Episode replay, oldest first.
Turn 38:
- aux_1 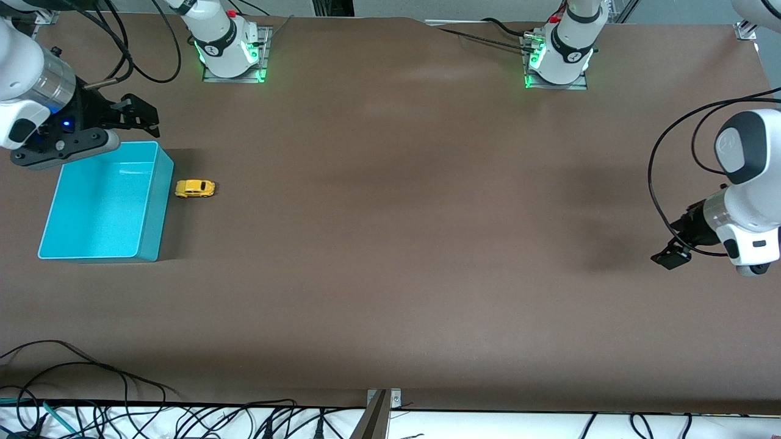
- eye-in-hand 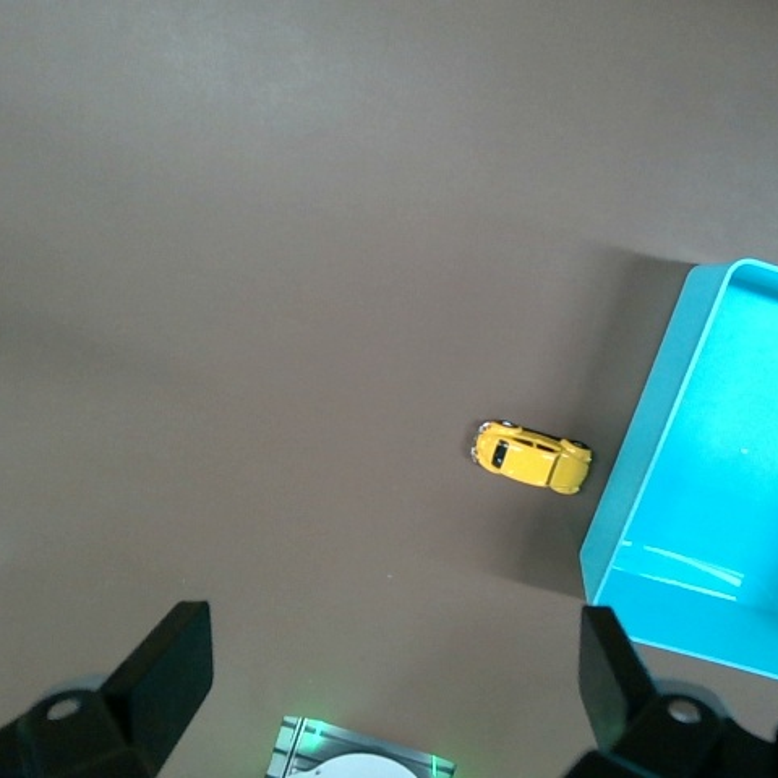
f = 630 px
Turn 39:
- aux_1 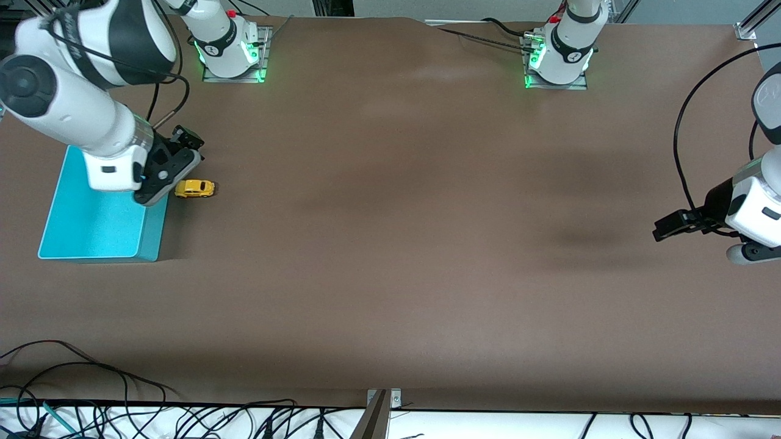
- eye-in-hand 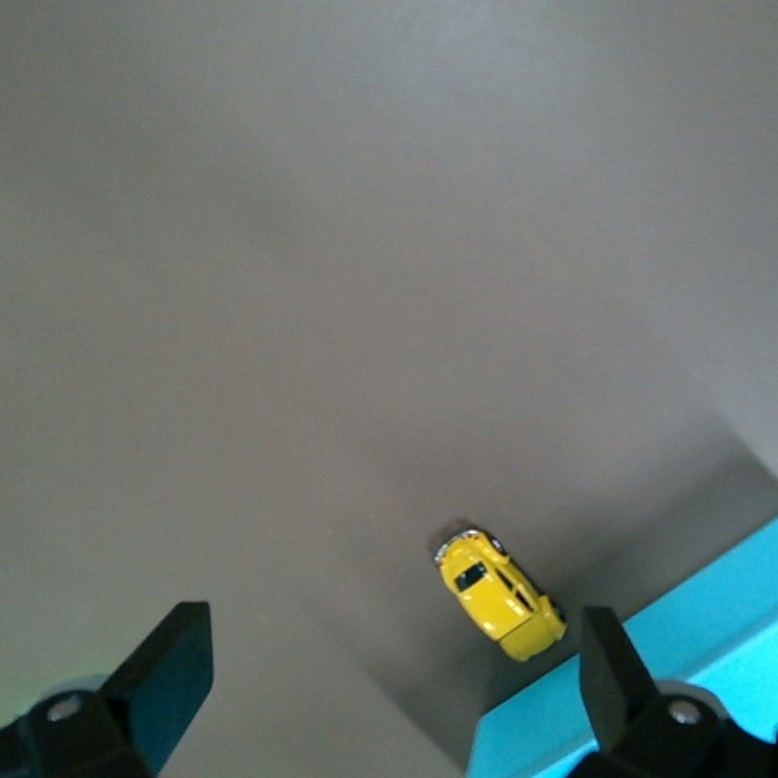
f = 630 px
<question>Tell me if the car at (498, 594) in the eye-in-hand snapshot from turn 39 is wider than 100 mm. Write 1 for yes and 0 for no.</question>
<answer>0</answer>
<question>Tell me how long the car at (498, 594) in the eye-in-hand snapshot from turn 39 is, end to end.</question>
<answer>Best guess, 108 mm.</answer>
